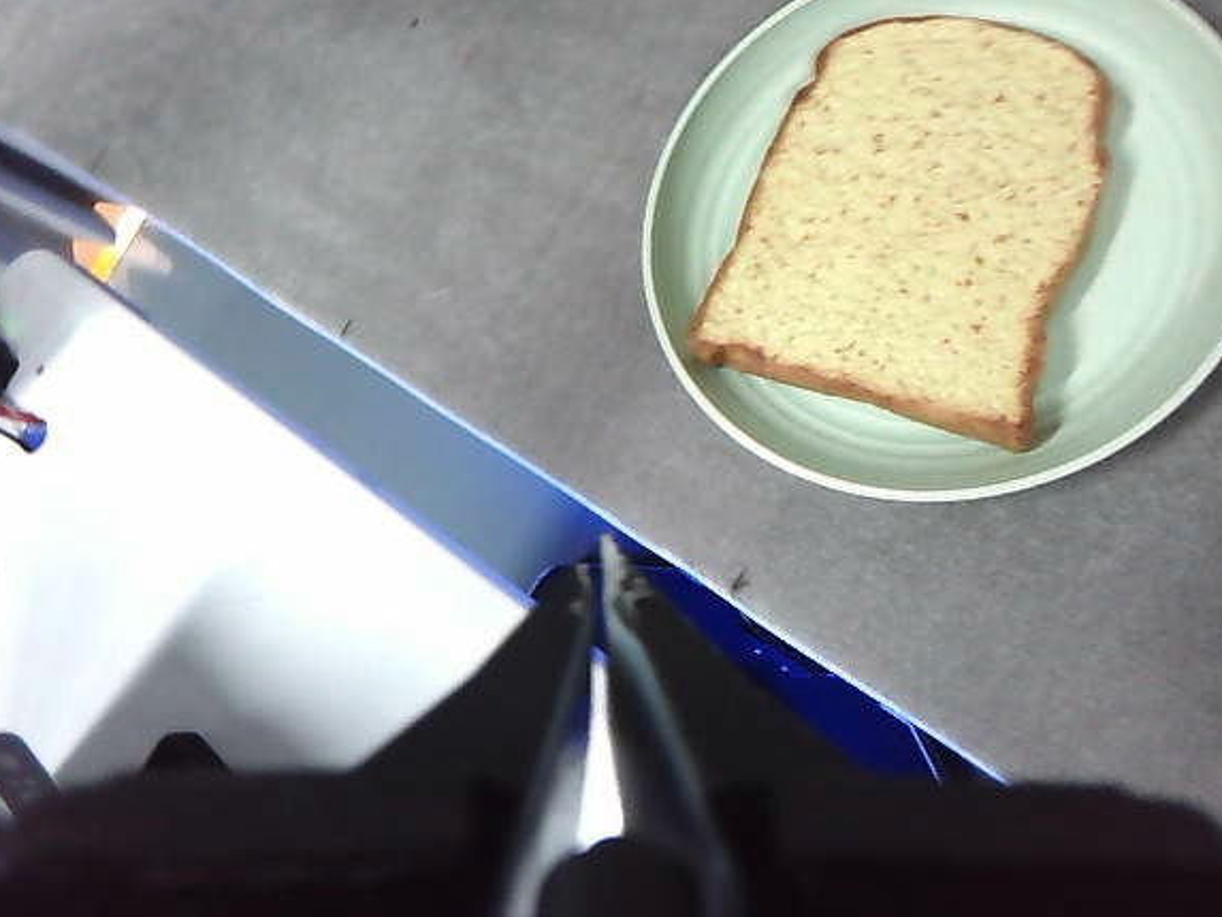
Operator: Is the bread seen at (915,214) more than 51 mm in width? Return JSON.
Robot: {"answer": true}
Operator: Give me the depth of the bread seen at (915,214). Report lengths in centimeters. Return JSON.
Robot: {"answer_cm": 32.1}
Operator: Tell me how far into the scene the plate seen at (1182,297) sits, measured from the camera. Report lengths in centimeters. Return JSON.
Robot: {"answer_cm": 29.5}
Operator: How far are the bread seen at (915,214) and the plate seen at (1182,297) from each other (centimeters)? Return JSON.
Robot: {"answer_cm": 8.3}
